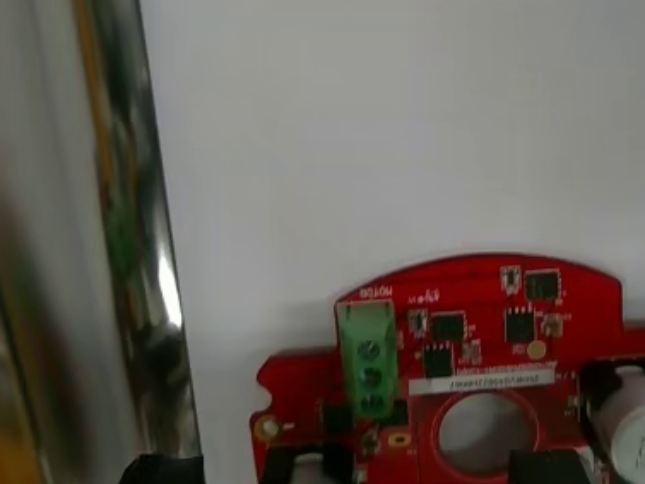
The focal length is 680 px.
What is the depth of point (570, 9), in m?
0.109
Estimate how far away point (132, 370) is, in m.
0.130
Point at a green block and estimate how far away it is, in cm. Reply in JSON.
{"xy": [365, 337], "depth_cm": 11.6}
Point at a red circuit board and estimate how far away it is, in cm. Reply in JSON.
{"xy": [397, 474], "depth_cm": 13.3}
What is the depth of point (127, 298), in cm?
12.4
